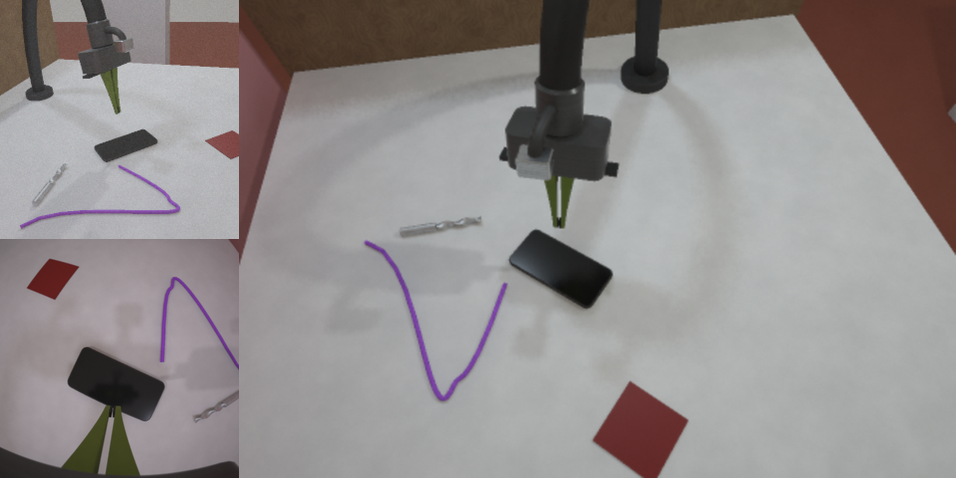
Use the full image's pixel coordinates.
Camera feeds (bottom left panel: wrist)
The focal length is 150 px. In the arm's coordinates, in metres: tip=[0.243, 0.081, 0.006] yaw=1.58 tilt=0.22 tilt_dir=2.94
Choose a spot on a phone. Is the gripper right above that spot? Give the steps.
Phone: at (115, 384)
Going straight down, the gripper lands at: (114, 396)
Gap right in the image: about 0.001 m
Gap up in the image: about 0.018 m
Image right, in the arm's axes = (cos(yaw), sin(yaw)) = (cos(1.58), sin(1.58)) = (-0.009, 1.000)
Image up, in the arm's axes = (-sin(yaw), cos(yaw)) = (-1.000, -0.009)
Move = gap right * image right + gap up * image up = 0.001 * (-0.009, 1.000) + 0.018 * (-1.000, -0.009) = (-0.018, 0.001) m
New position = tip + move = (0.243, 0.081) + (-0.018, 0.001) = (0.225, 0.082) m
Distance to move = sqrt((-0.018)^2 + 0.001^2) = 0.018 m
Lined up (within 0.02 m)? 0.018 < 0.02, so yes
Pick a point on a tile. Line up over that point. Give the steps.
Tile: at (52, 278)
Going straight down, the gripper lands at: (114, 396)
Gap right in the image: about -0.131 m
Gap up in the image: about 0.210 m
Image right, in the arm's axes = (cos(yaw), sin(yaw)) = (cos(1.58), sin(1.58)) = (-0.009, 1.000)
Image up, in the arm's axes = (-sin(yaw), cos(yaw)) = (-1.000, -0.009)
Move = gap right * image right + gap up * image up = -0.131 * (-0.009, 1.000) + 0.210 * (-1.000, -0.009) = (-0.209, -0.133) m
New position = tip + move = (0.243, 0.081) + (-0.209, -0.133) = (0.034, -0.052) m
Distance to move = sqrt((-0.209)^2 + (-0.133)^2) = 0.248 m
Lined up before moving (within 0.02 m)? 0.248 >= 0.02, so no
